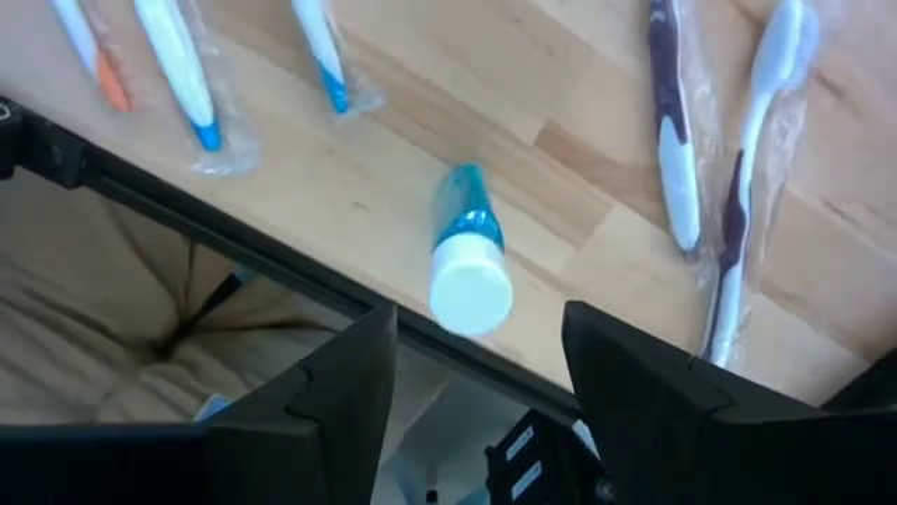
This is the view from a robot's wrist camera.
I need the approach-axis distance from the fingertips to the white cap. Give it in cm.
0.8 centimetres

Forward distance along the approach axis, fingertips to the toothbrush at column 789, row 44? Give it in cm.
9.3 centimetres

What is the lateral distance, with direction, from the gripper tips to the white cap? Give it in cm.
left 0.4 centimetres

Tell me whether the toothbrush at column 789, row 44 is left or right of the end effector.
right

